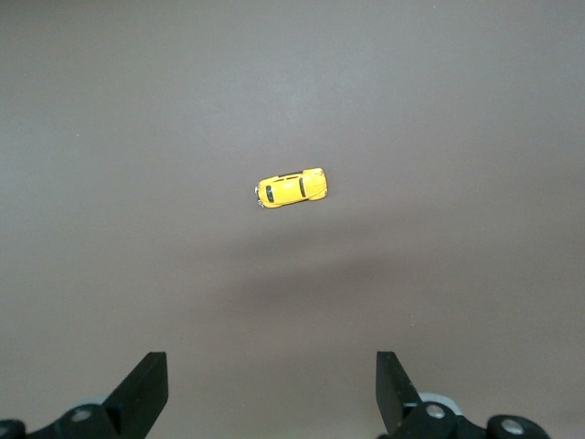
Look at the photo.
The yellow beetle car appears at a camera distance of 21.0 inches.
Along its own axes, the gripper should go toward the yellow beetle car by 0.1 inches to the right and 3.3 inches up.
